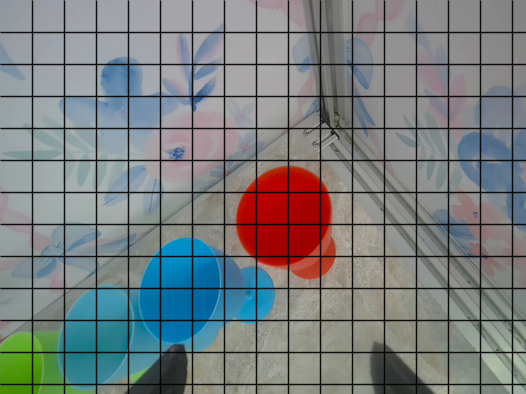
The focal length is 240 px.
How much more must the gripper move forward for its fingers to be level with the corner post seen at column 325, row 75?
about 34.6 centimeters

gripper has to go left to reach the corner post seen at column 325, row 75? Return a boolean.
false

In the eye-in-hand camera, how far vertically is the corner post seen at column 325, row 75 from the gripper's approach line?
up: 10.2 centimeters

